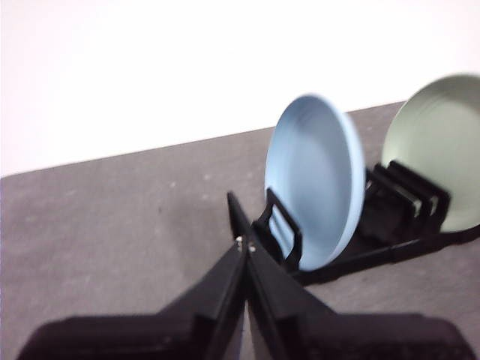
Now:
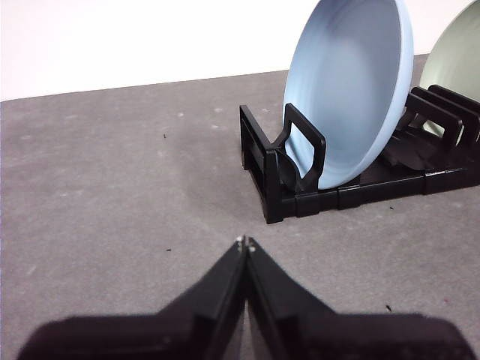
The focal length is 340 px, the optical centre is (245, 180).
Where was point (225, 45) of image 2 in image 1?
[210, 111]
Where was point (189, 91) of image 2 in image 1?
[179, 156]
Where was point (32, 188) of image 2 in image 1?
[43, 277]
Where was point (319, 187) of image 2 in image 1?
[301, 266]
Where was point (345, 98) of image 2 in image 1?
[317, 185]
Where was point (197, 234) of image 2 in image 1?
hidden
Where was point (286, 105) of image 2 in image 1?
[268, 188]
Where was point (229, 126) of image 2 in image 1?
[218, 195]
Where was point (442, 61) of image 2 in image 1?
[400, 135]
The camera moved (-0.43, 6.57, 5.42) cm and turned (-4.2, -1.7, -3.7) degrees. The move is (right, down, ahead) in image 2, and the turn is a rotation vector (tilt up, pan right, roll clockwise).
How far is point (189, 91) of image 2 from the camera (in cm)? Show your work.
Same point in image 1: (179, 156)
Lens distortion: small
Corrected for the turn = (179, 156) rotated by (4.2, 1.7, 3.7) degrees = (191, 127)
Disparity in y = 127 - 91 = 36 px
Pixels from centre = 127 - 180 = -53 px
Depth = (focal length * move down - pixels from centre * move ahead) / disparity = (340 * 6.57 - (-53) * 5.42) / 36 = (2233.8 - (-287.26)) / 36 = 2521.06 / 36 = 70.0 cm
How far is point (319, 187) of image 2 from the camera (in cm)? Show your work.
Same point in image 1: (301, 266)
Lens distortion: small
Corrected for the turn = (301, 266) rotated by (4.2, 1.7, 3.7) degrees = (306, 244)
Disparity in y = 244 - 187 = 57 px
Pixels from centre = 244 - 180 = 64 px
Depth = (focal length * move down - pixels from centre * move ahead) / disparity = (340 * 6.57 - 64 * 5.42) / 57 = (2233.8 - 346.88) / 57 = 1886.92 / 57 = 33.1 cm
